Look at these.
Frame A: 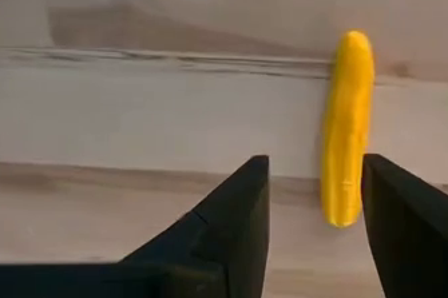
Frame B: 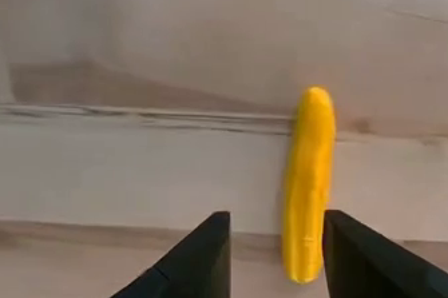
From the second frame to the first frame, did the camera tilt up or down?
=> Down
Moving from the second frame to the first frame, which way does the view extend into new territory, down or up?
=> Down
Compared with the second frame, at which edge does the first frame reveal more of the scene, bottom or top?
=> Bottom
